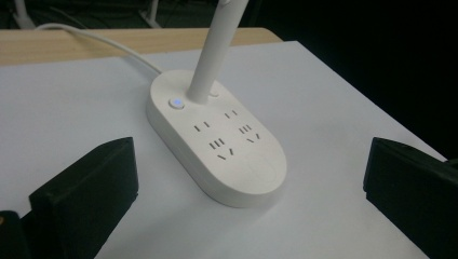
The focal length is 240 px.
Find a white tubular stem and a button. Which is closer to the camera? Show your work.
White tubular stem: at (229, 11), depth ≈ 18.6 cm
Button: at (175, 101), depth ≈ 24.0 cm
Depths: 18.6 < 24.0
Answer: white tubular stem
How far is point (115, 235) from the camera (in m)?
0.17
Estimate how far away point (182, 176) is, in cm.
22.6
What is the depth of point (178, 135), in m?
0.22
